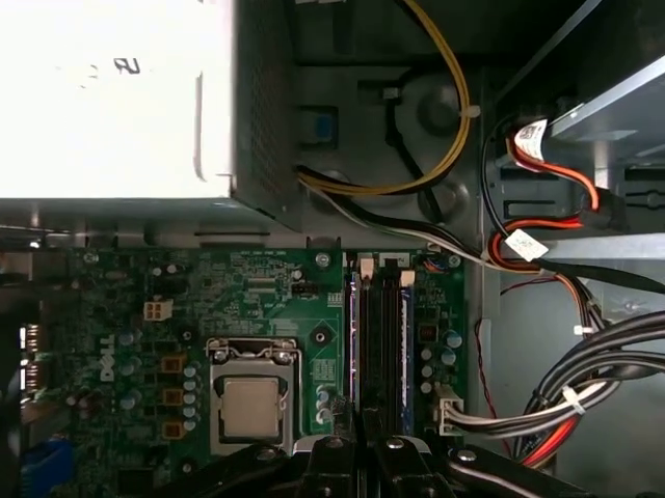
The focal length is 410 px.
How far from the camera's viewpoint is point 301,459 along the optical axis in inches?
4.14

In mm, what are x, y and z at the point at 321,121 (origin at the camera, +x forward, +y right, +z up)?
(241, -6, 78)

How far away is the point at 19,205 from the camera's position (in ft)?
0.348

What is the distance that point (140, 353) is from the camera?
23.1 cm

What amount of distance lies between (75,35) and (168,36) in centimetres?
2.1

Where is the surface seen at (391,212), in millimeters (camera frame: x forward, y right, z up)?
(235, 34, 24)

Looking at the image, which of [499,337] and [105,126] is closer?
[105,126]

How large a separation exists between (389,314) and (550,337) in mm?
104

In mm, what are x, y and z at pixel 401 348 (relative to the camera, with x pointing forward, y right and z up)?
(212, 36, -48)

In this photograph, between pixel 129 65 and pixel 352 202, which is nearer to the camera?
pixel 129 65

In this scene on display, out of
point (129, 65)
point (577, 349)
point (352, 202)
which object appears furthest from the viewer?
point (352, 202)

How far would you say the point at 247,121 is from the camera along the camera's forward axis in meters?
0.102

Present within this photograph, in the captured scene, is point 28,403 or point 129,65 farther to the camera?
point 28,403

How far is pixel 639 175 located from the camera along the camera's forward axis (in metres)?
0.230

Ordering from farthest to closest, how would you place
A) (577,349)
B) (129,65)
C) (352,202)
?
(352,202)
(577,349)
(129,65)

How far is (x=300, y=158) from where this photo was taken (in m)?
0.237

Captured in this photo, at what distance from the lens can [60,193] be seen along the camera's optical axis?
0.090 metres

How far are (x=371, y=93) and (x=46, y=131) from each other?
0.610 ft

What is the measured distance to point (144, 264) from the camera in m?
0.233

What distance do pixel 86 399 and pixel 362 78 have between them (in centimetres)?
23.8

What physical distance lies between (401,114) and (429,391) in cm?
15.6

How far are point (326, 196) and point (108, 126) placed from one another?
13.9 cm

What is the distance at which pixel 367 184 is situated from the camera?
0.786 ft
